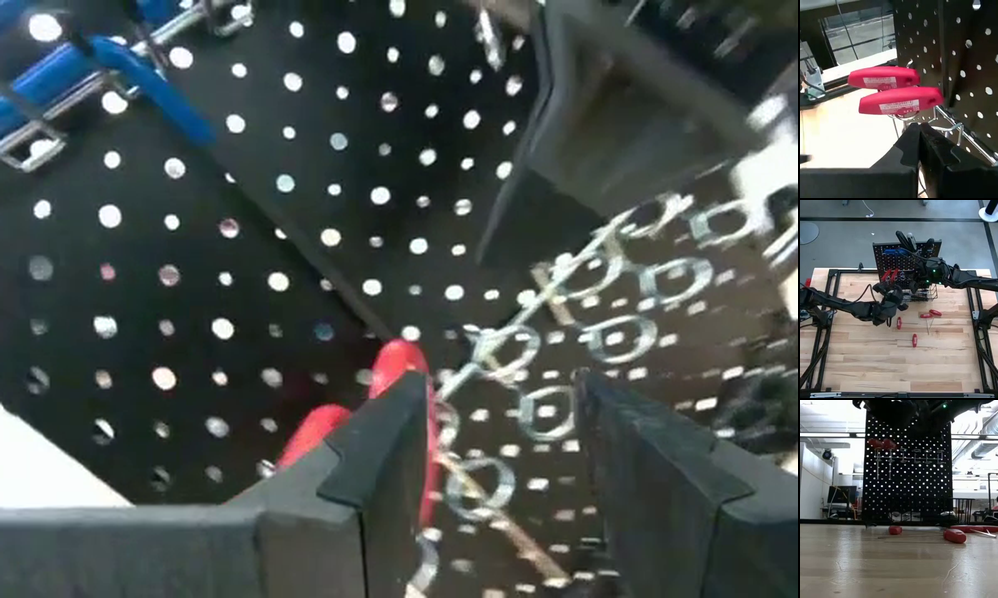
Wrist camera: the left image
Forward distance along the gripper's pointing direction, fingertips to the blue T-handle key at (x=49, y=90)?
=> Looks like 6.1 cm.
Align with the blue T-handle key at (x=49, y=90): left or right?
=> Looks like left.
